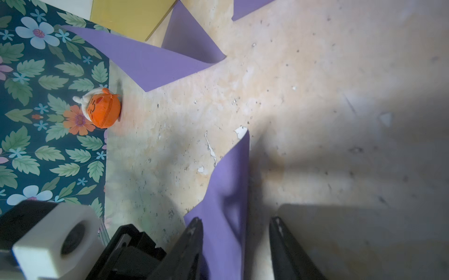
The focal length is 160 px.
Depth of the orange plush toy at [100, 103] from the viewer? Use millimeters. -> about 379mm
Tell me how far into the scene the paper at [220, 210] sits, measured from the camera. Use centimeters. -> about 11.7cm
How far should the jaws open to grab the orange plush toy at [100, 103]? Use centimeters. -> about 9.9cm
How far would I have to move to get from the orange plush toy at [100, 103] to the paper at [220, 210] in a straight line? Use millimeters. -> about 424mm
